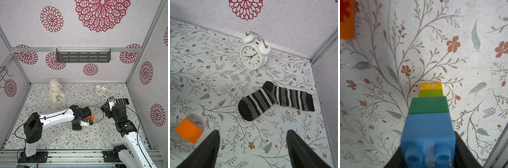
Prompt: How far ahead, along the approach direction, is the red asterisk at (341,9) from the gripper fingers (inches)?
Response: I'd say 2.0 inches.

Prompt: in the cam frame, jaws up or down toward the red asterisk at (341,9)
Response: The answer is up.

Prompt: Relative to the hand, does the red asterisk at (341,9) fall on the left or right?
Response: I'd say left.

